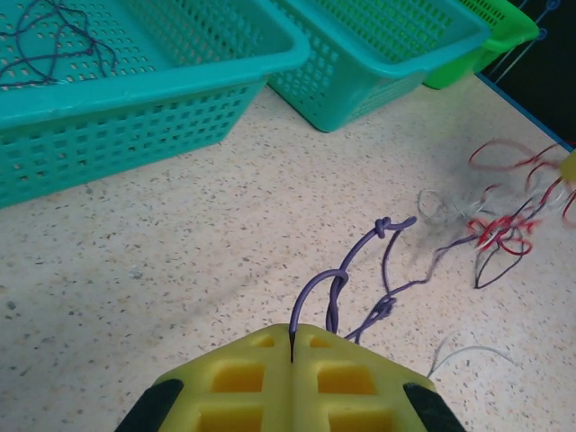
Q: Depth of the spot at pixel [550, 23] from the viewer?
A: 56 cm
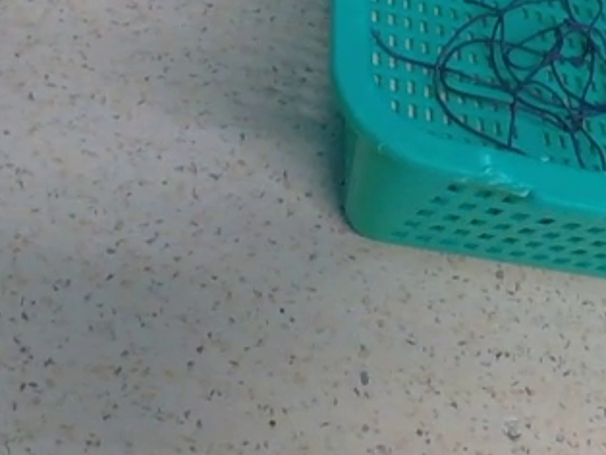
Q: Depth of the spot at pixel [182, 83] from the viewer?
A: 34 cm
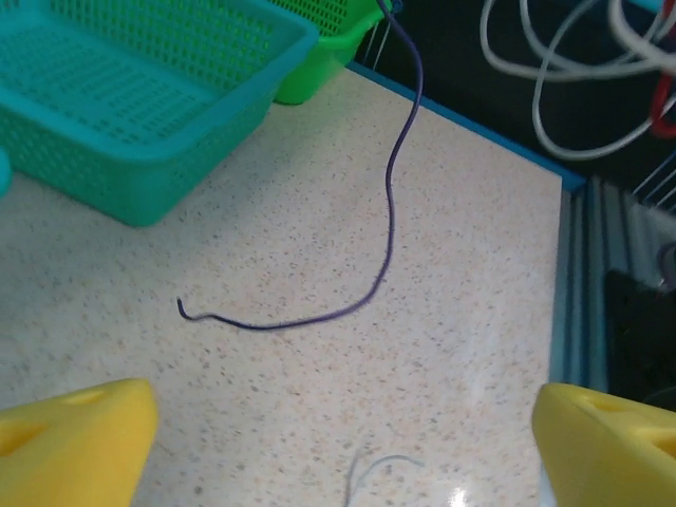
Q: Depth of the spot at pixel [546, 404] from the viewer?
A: 9 cm
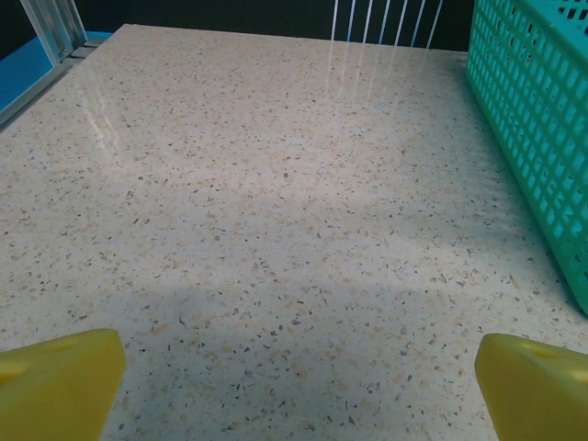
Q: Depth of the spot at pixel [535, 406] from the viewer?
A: 7 cm
